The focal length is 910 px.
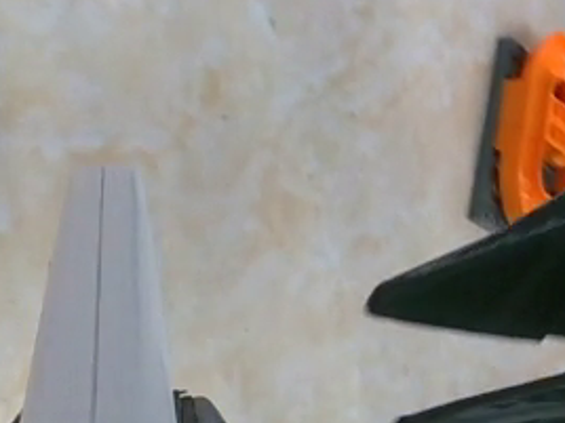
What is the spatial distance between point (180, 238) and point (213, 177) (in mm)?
36

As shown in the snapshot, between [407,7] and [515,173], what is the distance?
0.453 feet

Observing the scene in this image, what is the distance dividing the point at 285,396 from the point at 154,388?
1.285 ft

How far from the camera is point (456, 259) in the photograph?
0.28 metres

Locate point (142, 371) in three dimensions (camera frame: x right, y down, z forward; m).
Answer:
(-0.016, 0.019, 0.105)

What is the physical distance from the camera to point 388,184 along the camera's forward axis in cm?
56.2

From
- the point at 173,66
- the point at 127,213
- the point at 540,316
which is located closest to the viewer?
the point at 127,213

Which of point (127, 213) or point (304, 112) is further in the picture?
point (304, 112)

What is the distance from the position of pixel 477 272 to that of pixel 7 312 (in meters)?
0.18

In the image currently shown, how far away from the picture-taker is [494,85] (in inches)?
26.04

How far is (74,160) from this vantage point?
37.2cm

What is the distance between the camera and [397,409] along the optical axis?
574 mm

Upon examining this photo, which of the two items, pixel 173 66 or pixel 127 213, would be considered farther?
pixel 173 66

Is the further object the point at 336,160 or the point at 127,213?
the point at 336,160

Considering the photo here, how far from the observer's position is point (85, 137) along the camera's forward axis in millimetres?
376

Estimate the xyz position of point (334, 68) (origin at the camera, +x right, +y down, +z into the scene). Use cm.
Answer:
(2.5, -7.7, 51.5)

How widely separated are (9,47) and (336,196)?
22.6cm

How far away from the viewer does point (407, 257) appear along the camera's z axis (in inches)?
22.87

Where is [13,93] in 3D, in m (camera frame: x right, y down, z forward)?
(-0.104, -0.046, 0.347)

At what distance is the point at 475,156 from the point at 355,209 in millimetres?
145

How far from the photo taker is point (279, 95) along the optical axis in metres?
0.48

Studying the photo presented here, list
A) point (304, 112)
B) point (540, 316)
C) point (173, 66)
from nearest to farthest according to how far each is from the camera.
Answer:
point (540, 316) < point (173, 66) < point (304, 112)

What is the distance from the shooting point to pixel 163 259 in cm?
41.3
